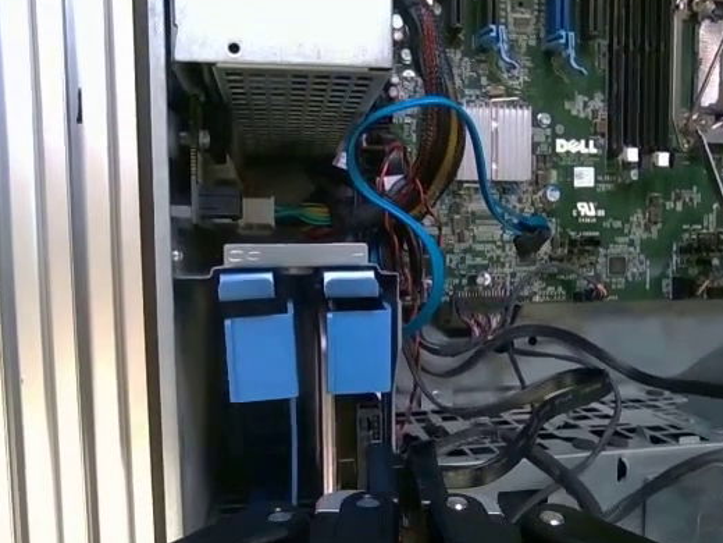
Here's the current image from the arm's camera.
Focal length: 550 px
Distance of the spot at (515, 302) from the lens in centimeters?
32.5 cm
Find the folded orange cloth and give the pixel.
Can't see any folded orange cloth
